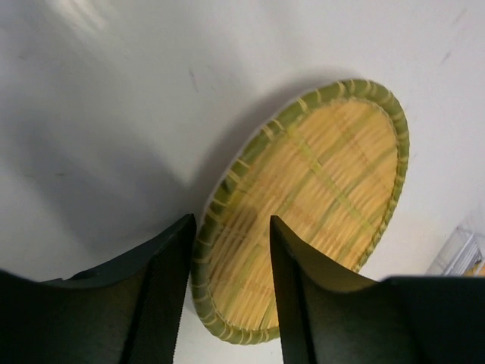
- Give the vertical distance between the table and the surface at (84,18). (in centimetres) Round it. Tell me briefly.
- Relative to the table, the height of the surface at (84,18) is 0 cm.
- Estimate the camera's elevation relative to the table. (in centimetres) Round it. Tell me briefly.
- The lens's height over the table is 11 cm.
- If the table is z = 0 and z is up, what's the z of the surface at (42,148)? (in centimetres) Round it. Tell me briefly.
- Measured up from the table, the surface at (42,148) is at 0 cm.
